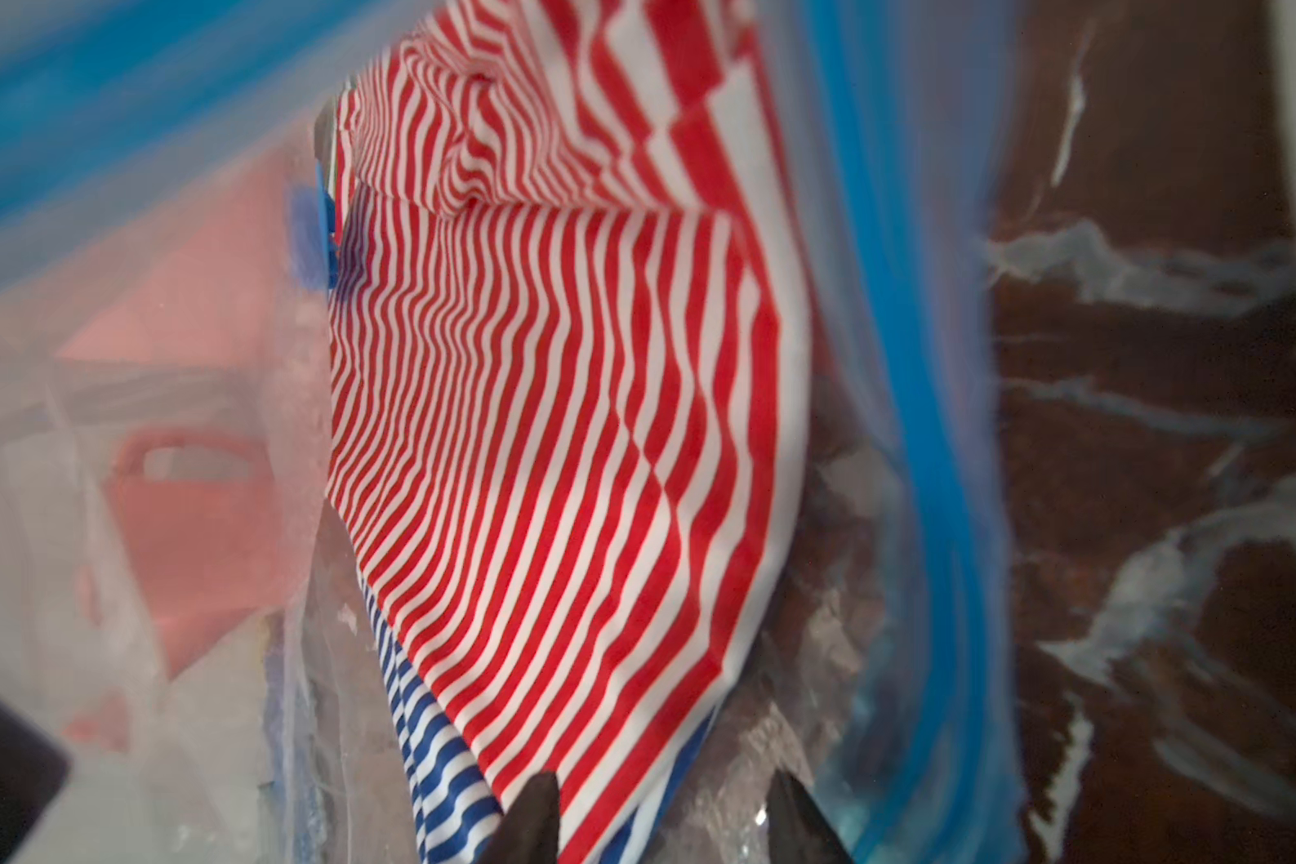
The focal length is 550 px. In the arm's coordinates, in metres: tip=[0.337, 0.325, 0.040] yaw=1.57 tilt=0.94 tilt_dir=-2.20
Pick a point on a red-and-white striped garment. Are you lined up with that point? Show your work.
Red-and-white striped garment: pixel (568, 457)
Spot straight below the gripper: (761, 750)
Offset right in the picture ≈ -0.054 m
Offset up in the picture ≈ 0.059 m
Picture right, in the arm's axes = (cos(yaw), sin(yaw)) = (cos(1.57), sin(1.57)) = (0.001, 1.000)
Picture up, in the arm's axes = (-sin(yaw), cos(yaw)) = (-1.000, 0.001)
Move = offset right × picture right + offset up × picture up = -0.054 × (0.001, 1.000) + 0.059 × (-1.000, 0.001) = (-0.059, -0.054) m
Goal = tip + move = (0.337, 0.325) + (-0.059, -0.054) = (0.278, 0.271) m
Distance to move = √((-0.059)² + (-0.054)²) = 0.080 m
Lined up (within 0.02 m)? 0.080 ≥ 0.02, so no
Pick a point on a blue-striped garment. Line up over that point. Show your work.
Blue-striped garment: pixel (442, 771)
Spot straight below the gripper: (761, 750)
Offset right in the picture ≈ -0.105 m
Offset up in the picture ≈ -0.032 m
Picture right, in the arm's axes = (cos(yaw), sin(yaw)) = (cos(1.57), sin(1.57)) = (0.001, 1.000)
Picture up, in the arm's axes = (-sin(yaw), cos(yaw)) = (-1.000, 0.001)
Move = offset right × picture right + offset up × picture up = -0.105 × (0.001, 1.000) + (-0.032) × (-1.000, 0.001) = (0.032, -0.105) m
Goal = tip + move = (0.337, 0.325) + (0.032, -0.105) = (0.369, 0.220) m
Distance to move = √(0.032² + (-0.105)²) = 0.110 m
Lined up before the move (within 0.02 m)? 0.110 ≥ 0.02, so no
